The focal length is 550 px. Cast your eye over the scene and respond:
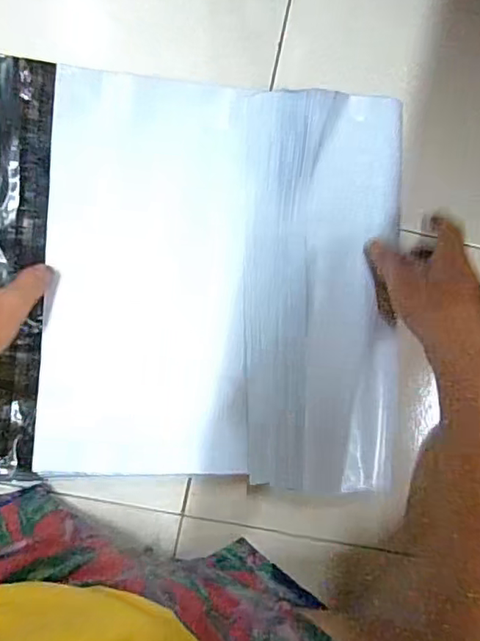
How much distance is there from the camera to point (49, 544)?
419 millimetres

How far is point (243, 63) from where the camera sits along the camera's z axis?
1.648 feet

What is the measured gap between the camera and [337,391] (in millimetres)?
489

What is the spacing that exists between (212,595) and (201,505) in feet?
0.287

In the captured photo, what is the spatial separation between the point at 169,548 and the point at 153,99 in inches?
15.64

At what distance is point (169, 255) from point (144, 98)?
0.139 metres

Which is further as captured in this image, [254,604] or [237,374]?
[237,374]

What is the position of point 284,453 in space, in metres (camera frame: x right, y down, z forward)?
(0.037, 0.113, 0.486)

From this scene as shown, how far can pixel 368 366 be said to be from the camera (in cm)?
49.6

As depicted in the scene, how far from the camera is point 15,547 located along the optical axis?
1.316 ft

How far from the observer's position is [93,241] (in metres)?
0.466

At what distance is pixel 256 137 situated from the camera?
47.9 centimetres

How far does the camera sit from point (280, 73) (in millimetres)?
504

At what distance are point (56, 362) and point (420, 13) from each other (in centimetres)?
47.6

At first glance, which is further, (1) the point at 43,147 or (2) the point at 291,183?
(2) the point at 291,183

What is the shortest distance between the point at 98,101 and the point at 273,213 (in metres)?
0.180

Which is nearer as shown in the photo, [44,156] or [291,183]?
[44,156]

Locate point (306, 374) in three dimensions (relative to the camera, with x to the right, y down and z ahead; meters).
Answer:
(0.056, 0.046, 0.488)

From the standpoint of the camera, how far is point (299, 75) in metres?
0.506

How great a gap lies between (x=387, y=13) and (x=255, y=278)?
28.9 cm

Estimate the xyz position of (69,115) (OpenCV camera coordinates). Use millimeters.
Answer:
(-143, -172, 439)
